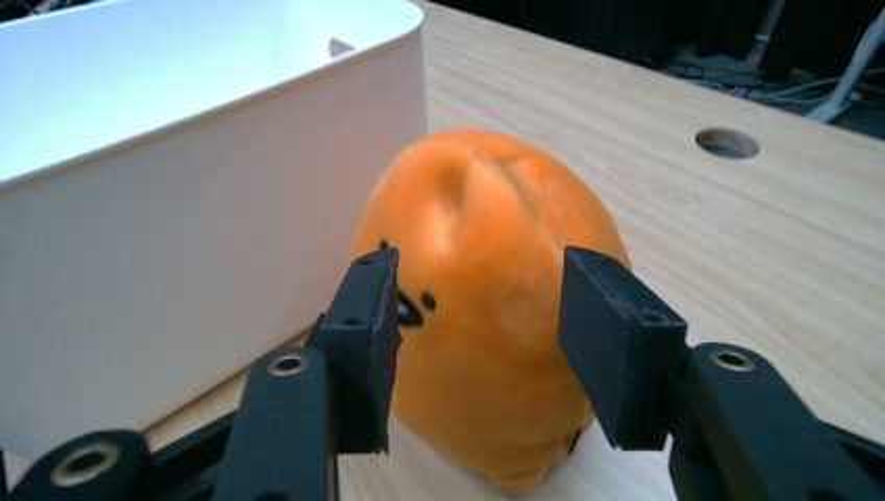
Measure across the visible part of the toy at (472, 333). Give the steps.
True size ≈ 11.6 cm
Endpoints: (443, 451), (521, 141)
Apparent size = √((521 − 443)² + (451 − 141)²) = 320 px
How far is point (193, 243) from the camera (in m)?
0.180
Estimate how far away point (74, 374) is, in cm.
17.7
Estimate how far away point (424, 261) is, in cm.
12.6
